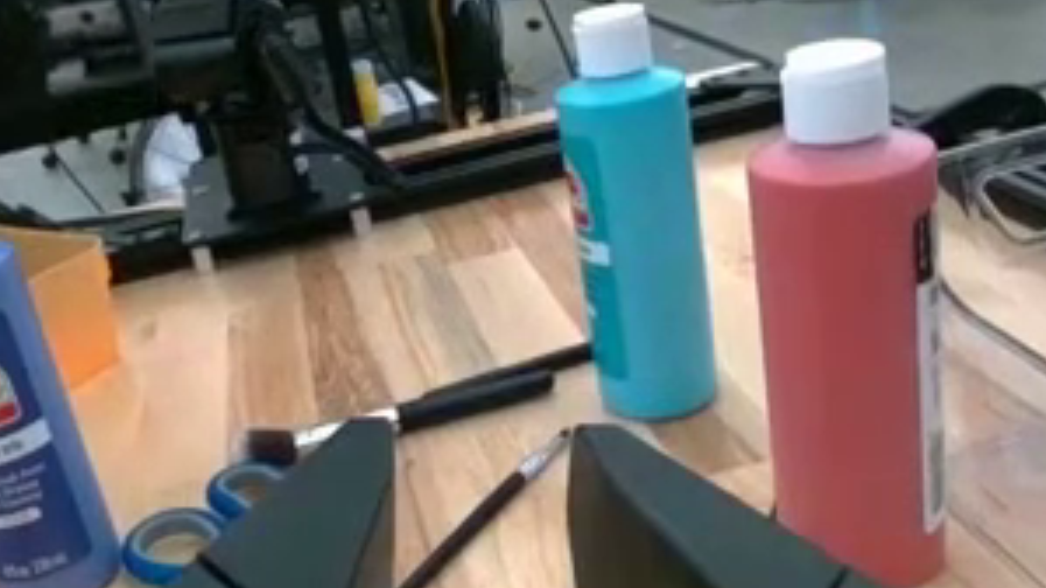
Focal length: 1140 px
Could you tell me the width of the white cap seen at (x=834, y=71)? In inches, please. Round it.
It measures about 1 in.
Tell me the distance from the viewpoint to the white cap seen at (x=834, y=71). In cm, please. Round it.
Depth: 30 cm.
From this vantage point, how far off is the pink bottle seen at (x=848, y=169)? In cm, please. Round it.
It's roughly 30 cm from the lens.
